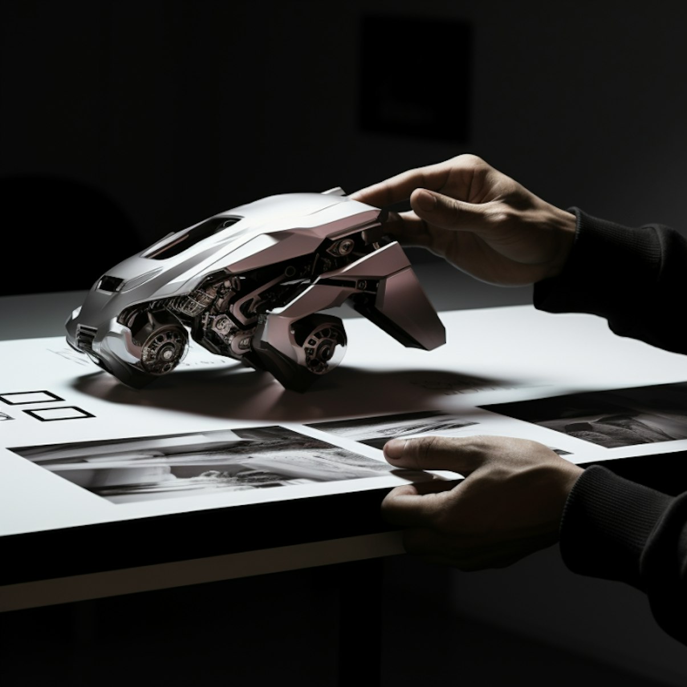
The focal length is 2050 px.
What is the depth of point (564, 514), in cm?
127.8
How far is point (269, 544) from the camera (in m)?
1.264
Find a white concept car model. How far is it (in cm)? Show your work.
Location: (256, 293)
Edges: (66, 326), (410, 270)
Size in the image = √((410 − 66)² + (326 − 270)²) = 349 px
Actual size ≈ 26.0 cm
Depth = focal length × actual size ÷ size in the image = 2050 × 26.0 ÷ 349 = 152.7 cm
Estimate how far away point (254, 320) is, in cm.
153.5
